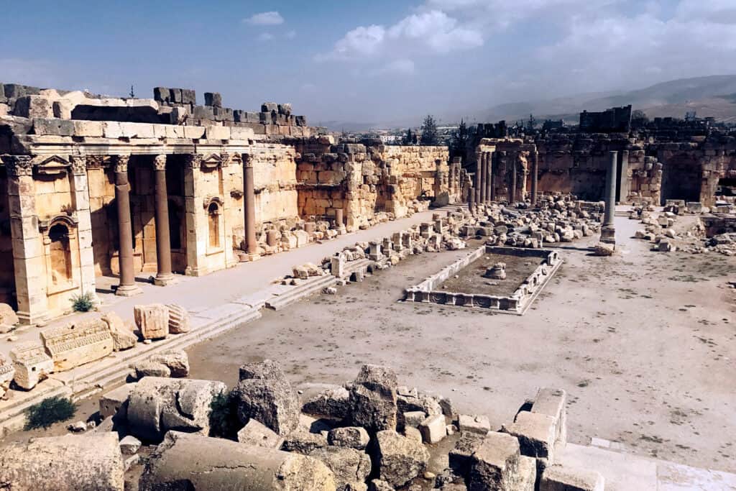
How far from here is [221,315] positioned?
14234 millimetres

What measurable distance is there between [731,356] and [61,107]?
18369 millimetres

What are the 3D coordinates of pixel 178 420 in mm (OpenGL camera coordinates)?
(-2663, -2466, -8047)

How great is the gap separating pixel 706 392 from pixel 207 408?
339 inches

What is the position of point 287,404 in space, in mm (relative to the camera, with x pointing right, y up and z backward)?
(-1102, -2165, -7801)

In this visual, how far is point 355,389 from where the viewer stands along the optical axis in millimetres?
8102

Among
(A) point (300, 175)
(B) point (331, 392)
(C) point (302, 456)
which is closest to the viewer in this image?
(C) point (302, 456)

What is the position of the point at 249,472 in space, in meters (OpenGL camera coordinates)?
(-1.15, -2.20, -5.55)

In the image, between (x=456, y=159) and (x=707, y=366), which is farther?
(x=456, y=159)

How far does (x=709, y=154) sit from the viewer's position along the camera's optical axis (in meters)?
35.8

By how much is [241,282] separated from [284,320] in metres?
3.32

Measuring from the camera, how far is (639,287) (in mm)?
17641

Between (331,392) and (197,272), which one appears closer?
(331,392)

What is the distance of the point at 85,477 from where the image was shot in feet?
20.3

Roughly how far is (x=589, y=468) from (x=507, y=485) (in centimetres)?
169

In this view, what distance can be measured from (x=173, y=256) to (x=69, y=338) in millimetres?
7998

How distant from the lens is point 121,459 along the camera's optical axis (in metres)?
6.55

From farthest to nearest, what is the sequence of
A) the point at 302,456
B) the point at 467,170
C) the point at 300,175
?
the point at 467,170 > the point at 300,175 > the point at 302,456

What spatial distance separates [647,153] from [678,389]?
103 feet

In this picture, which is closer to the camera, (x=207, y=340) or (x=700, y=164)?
(x=207, y=340)

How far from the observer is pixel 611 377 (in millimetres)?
11055

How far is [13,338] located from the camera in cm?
1216

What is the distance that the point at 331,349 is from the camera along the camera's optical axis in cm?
1260
